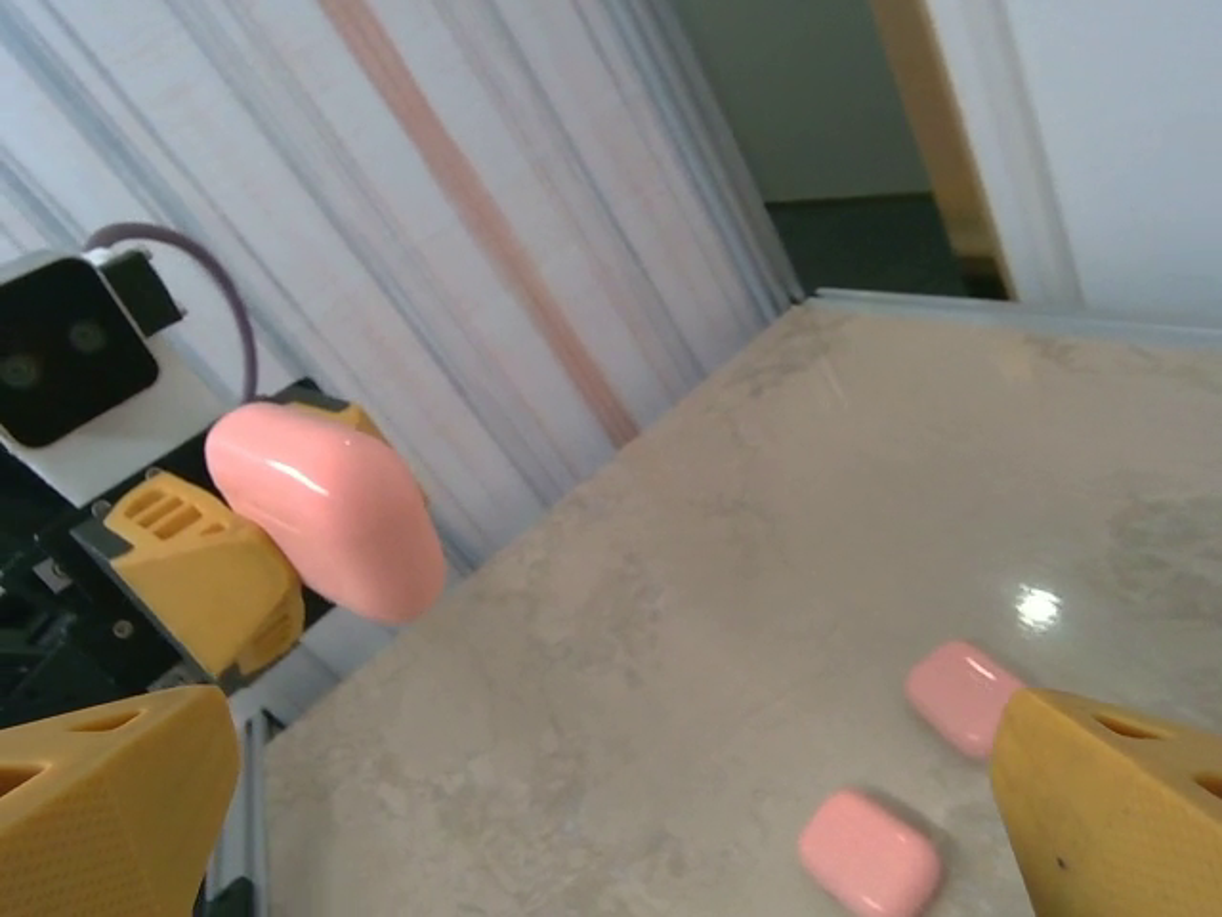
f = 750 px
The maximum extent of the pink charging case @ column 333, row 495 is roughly 59 millimetres.
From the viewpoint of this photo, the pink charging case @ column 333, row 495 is 141 millimetres away.
